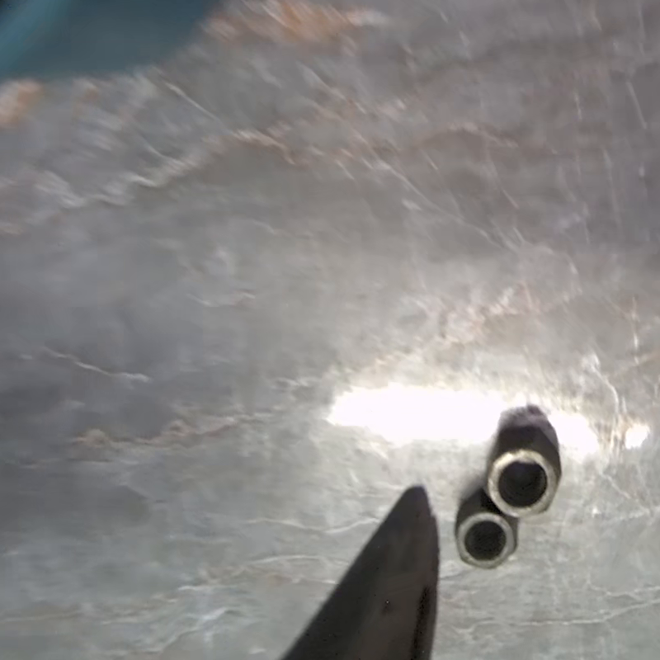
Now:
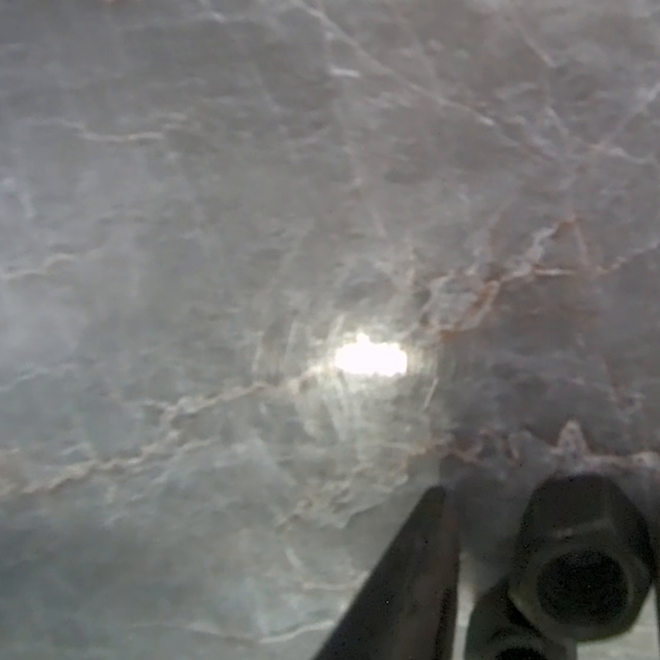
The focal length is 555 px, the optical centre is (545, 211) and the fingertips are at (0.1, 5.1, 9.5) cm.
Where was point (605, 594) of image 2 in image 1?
[535, 488]
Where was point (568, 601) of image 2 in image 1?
[514, 492]
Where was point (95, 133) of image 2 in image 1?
[275, 229]
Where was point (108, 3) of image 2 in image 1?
[293, 166]
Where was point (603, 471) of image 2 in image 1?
[536, 424]
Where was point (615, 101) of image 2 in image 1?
[548, 226]
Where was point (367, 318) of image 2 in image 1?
[412, 334]
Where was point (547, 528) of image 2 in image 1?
[505, 449]
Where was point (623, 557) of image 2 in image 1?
[546, 466]
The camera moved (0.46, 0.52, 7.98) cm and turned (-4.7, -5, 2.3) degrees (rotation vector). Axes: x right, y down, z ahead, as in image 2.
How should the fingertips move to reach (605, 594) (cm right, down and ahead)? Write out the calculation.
In image 1: (535, 488)
Lens distortion: small
Without the rotation = (535, 488) rotated by (4.7, 5, -2.3) degrees = (593, 433)
Parallax in y = 433 - 594 = -161 px
Pixels from centre = 433 - 211 = 222 px
Depth = (focal length * move down - pixels from centre * move ahead) / parallax = (555 * 0.52 - 222 * 7.98) / (-161) = (288.6 - 1771.56) / (-161) = -1482.96 / (-161) = 9.2 cm
Right of the camera ~ 1.0 cm
Down from the camera ~ 5.9 cm
From the fingertips = (right, down, depth) - fingertips = (1.0, 5.9, 9.2) - (0.1, 5.1, 9.5) = (0.9, 0.8, -0.3) cm
Would closing now pinch that exact spot? yes
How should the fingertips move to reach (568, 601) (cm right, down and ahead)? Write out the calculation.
In image 1: (514, 492)
Lens distortion: small
Without the rotation = (514, 492) rotated by (4.7, 5, -2.3) degrees = (573, 437)
Parallax in y = 437 - 601 = -164 px
Pixels from centre = 437 - 211 = 226 px
Depth = (focal length * move down - pixels from centre * move ahead) / parallax = (555 * 0.52 - 226 * 7.98) / (-164) = (288.6 - 1803.48) / (-164) = -1514.88 / (-164) = 9.2 cm
Right of the camera ~ 0.4 cm
Down from the camera ~ 6.1 cm
From the fingertips = (right, down, depth) - fingertips = (0.4, 6.1, 9.2) - (0.1, 5.1, 9.5) = (0.3, 1.0, -0.3) cm
Would closing now pinch that exact spot? yes
